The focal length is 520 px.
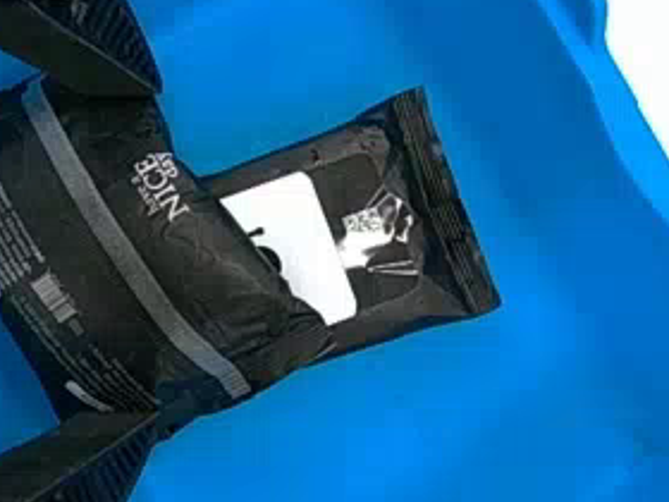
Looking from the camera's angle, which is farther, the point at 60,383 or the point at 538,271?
the point at 538,271

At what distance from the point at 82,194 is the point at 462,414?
166 mm

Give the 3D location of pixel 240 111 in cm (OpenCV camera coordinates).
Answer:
(-3.7, -5.6, 20.7)

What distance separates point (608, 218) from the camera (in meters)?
0.180

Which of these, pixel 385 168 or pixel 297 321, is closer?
pixel 297 321

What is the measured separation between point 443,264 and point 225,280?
0.277 ft

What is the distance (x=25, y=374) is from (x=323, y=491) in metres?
0.121

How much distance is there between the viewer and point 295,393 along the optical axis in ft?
0.679

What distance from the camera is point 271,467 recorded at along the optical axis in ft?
0.673

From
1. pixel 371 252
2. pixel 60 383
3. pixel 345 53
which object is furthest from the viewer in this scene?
pixel 345 53

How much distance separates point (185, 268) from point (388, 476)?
12.3 cm

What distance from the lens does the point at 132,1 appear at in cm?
18.8

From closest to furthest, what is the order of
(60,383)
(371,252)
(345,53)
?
(60,383) → (371,252) → (345,53)

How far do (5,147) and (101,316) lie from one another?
0.059 meters

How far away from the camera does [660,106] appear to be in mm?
236

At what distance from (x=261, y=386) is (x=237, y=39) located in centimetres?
13.5

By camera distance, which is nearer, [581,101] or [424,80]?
[581,101]

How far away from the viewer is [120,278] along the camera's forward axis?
15.6 cm

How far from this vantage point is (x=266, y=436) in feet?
0.673

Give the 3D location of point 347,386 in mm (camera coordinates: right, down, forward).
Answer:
(6, 55, 210)

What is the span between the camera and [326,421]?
208 mm

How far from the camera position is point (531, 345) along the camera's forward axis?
221mm

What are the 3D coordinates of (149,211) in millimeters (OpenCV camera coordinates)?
(-55, -12, 157)
